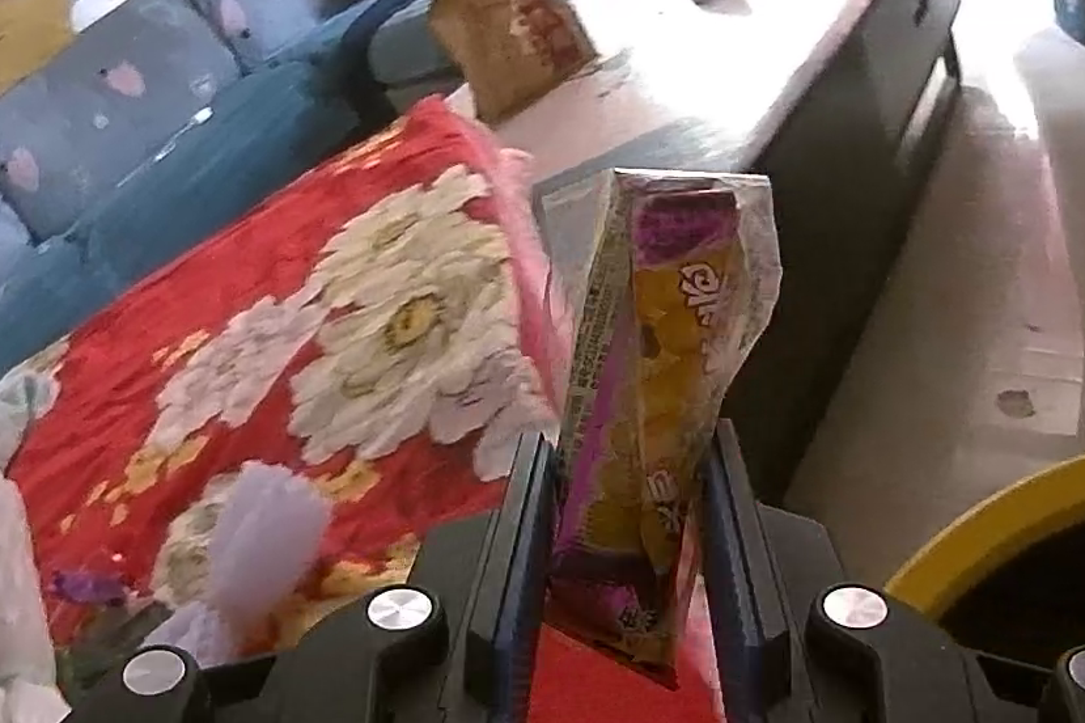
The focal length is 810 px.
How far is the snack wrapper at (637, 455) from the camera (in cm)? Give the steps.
Real span ≈ 7.4 cm
Opposite edges: (588, 645), (711, 173)
Span in the image = √((711 - 588)² + (645 - 173)²) = 488 px
Distance from the camera = focal length · real span / span in the image = 810 · 7.4 / 488 = 12.3 cm
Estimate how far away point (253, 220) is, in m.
0.765
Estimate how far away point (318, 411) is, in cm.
42.3
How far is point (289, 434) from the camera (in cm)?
42.1
